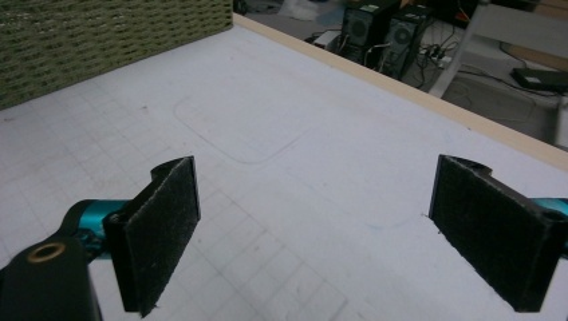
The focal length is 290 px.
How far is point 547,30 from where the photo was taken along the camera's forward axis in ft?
4.427

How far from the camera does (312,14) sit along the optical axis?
2.426 metres

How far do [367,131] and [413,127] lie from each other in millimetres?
57

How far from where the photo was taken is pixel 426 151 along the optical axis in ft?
1.012

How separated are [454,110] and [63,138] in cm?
47.0

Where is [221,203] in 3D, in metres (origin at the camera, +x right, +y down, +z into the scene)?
(-0.052, 0.037, 0.249)

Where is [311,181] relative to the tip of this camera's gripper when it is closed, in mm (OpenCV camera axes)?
(17, 11, 160)

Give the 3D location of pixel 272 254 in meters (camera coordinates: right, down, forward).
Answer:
(-0.008, 0.071, 0.219)

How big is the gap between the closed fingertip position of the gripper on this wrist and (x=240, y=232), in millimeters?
135

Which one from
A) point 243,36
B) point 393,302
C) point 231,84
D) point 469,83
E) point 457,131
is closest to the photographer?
point 393,302

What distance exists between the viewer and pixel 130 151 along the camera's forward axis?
0.286m

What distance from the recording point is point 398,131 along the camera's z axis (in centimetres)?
33.0

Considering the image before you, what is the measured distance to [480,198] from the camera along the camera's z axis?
79mm

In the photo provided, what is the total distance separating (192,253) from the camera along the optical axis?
216 millimetres

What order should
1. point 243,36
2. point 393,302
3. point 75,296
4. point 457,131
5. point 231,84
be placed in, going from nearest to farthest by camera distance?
point 75,296, point 393,302, point 457,131, point 231,84, point 243,36

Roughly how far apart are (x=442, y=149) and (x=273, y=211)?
201 millimetres

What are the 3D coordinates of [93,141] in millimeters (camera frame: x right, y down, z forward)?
(-193, -20, 294)

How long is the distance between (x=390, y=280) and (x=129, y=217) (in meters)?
0.199

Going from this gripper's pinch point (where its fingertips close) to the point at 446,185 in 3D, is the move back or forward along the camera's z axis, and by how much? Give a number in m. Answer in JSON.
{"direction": "back", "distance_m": 0.018}

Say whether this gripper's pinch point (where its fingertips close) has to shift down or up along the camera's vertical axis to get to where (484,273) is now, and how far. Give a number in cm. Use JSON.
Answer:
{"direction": "down", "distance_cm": 2.2}

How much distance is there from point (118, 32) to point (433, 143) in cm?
40.8

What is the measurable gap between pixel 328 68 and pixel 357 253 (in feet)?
0.948

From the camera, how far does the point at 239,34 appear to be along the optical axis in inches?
19.53

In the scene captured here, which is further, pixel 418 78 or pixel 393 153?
pixel 418 78

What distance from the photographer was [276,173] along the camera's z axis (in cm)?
27.6

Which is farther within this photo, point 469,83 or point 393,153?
point 469,83

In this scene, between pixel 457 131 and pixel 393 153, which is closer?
pixel 393 153
